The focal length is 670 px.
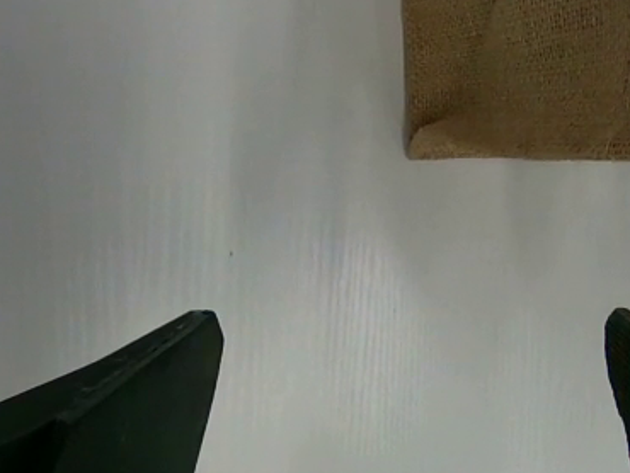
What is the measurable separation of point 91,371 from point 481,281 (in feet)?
0.82

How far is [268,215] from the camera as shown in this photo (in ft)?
0.96

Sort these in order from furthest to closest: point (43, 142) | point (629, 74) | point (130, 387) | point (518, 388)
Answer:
point (518, 388), point (43, 142), point (629, 74), point (130, 387)

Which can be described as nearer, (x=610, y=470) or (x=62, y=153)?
(x=62, y=153)

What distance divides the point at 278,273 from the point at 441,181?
0.09 metres

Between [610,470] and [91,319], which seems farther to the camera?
[610,470]

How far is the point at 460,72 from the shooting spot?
285 mm

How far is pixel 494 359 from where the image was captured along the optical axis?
13.31 inches

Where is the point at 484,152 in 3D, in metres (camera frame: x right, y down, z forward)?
(0.067, -0.033, 0.258)

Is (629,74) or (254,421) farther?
(254,421)

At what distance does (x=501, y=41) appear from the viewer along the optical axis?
26.2cm

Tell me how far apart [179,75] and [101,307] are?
9.7cm

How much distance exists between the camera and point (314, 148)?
29.5 centimetres

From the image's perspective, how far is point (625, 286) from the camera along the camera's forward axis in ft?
1.19

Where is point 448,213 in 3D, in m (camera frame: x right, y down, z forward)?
(0.066, -0.011, 0.320)

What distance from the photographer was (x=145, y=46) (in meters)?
0.27

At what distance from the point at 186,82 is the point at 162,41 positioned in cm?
1.8

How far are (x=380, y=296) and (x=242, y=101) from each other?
10.9 centimetres

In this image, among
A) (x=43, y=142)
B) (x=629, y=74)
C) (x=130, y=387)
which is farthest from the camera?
(x=43, y=142)

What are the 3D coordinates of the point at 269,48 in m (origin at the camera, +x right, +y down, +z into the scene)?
(-0.018, -0.079, 0.284)

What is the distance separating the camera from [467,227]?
32.4 centimetres

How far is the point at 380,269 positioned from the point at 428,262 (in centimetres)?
2.5

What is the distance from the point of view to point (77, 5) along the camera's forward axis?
26.1cm
